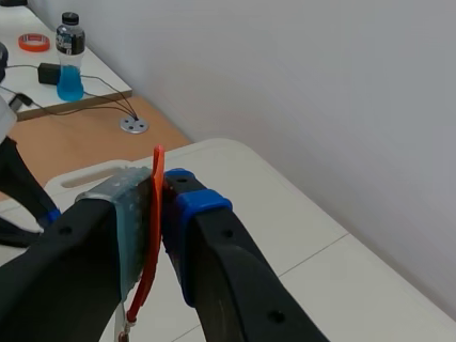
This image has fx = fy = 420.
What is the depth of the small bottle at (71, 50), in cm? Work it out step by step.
Real size ≈ 22.4 cm
Edges: (71, 12), (71, 100)
Size in the image = 100 - 12 = 88 px
Distance = focal length * real size / size in the image = 420 * 22.4 / 88 = 106.9 cm
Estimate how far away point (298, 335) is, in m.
0.061
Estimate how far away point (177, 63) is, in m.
1.027
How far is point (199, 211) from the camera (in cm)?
10.1
